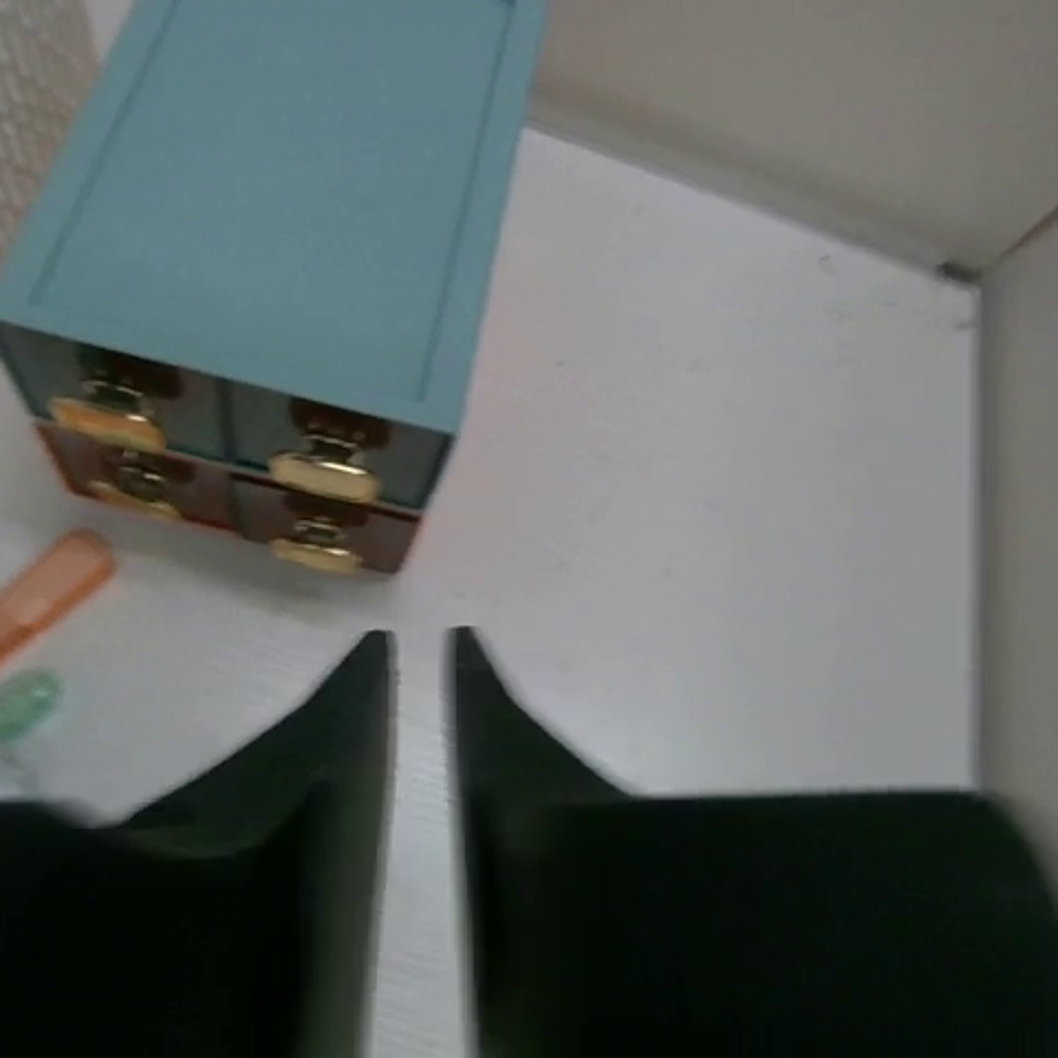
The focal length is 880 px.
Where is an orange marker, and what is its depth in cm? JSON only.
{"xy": [58, 583], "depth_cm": 38.5}
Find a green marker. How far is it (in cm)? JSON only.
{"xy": [14, 706], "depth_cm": 36.4}
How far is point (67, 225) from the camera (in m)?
0.30
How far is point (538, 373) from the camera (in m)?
0.49
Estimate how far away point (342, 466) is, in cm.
31.0
